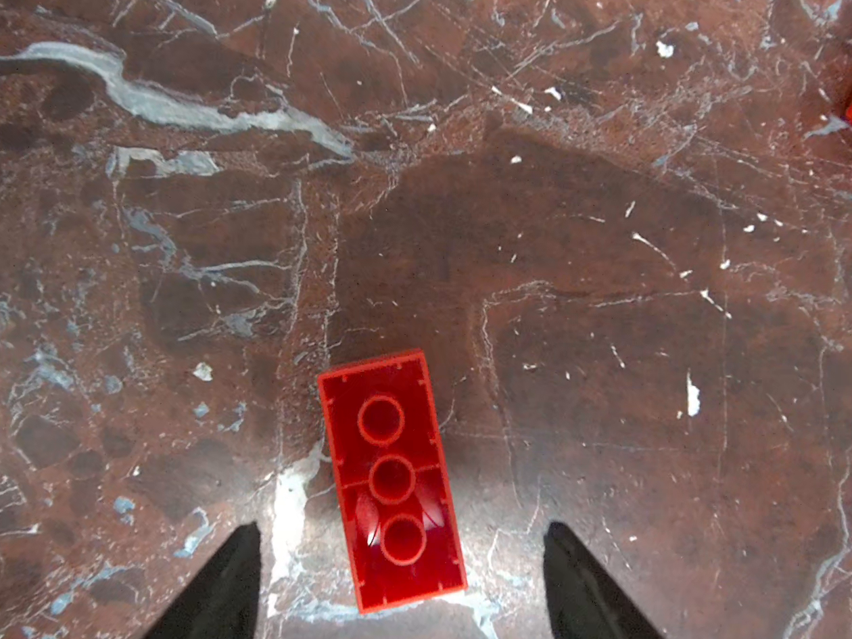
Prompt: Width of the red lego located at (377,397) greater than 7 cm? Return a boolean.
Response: False

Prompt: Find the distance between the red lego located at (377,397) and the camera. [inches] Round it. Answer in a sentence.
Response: The estimated depth of the red lego located at (377,397) from the camera is 5 in.

